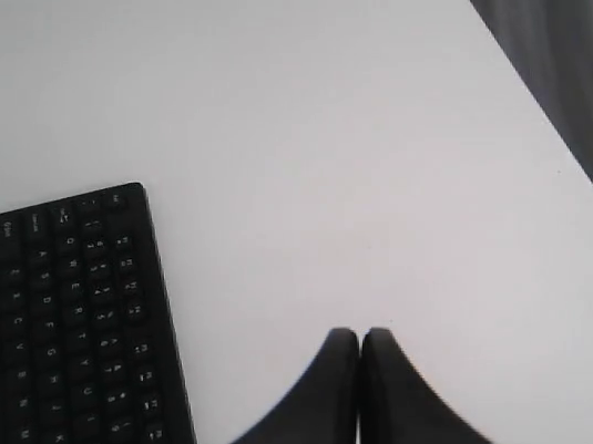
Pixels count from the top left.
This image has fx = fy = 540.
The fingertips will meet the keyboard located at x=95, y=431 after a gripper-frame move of 15.9cm to the left, 15.5cm down and 18.0cm forward.
